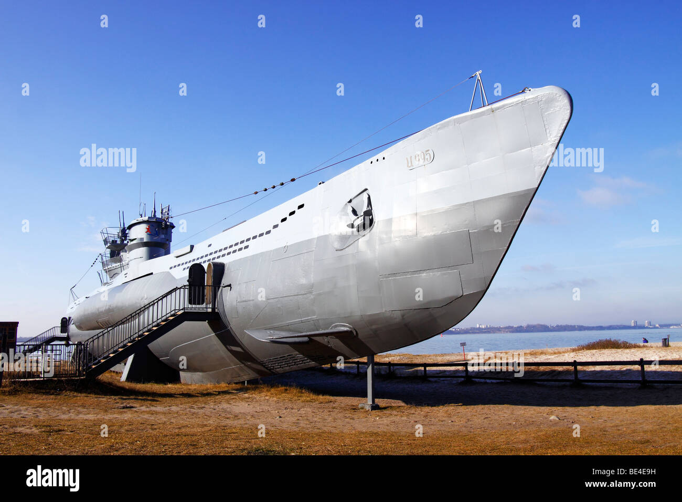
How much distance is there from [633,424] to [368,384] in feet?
23.0

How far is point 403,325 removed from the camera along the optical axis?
11711 millimetres

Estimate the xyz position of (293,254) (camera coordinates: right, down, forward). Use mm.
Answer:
(-1487, 107, 14281)

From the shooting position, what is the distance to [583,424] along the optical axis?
11062 mm

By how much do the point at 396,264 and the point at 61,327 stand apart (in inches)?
1522

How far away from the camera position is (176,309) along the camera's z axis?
19.0 m

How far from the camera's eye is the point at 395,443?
9.03 metres

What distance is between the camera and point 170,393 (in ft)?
57.7

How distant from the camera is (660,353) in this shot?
23.4 m

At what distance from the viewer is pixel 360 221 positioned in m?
12.4

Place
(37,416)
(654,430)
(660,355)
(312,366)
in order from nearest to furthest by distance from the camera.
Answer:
(654,430) → (37,416) → (312,366) → (660,355)

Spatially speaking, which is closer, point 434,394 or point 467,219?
point 467,219

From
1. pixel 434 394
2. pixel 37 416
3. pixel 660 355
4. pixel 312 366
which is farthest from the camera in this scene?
pixel 660 355

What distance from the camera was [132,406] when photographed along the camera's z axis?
14.1m

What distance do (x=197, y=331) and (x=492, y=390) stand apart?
11.9 meters

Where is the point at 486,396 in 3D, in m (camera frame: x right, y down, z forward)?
(5.19, 5.19, 16.25)

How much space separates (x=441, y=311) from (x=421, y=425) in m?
2.94

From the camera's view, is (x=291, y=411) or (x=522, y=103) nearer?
(x=522, y=103)

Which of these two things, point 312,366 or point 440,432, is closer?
point 440,432

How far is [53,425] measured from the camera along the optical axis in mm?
10438

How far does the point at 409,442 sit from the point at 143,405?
30.7 ft

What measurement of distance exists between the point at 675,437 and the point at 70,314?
41.2 m

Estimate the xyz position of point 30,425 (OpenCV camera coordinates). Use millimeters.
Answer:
(-7065, 3953, 10367)
